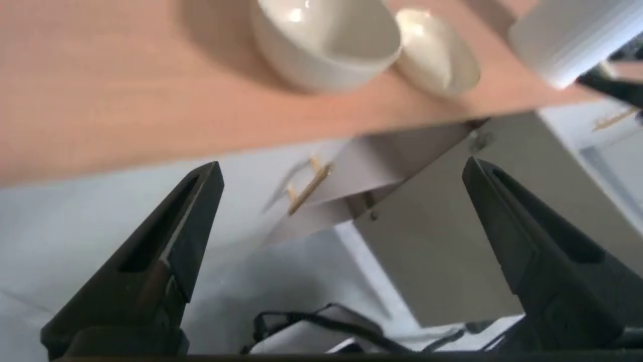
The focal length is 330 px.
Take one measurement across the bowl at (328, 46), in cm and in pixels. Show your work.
Actual size ≈ 12.9 cm
Edge pixels: (258, 46), (400, 46)
Size in the image = 400 - 258 = 142 px
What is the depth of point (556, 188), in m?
0.58
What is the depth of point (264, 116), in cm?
25.7
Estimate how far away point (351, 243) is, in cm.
116.3
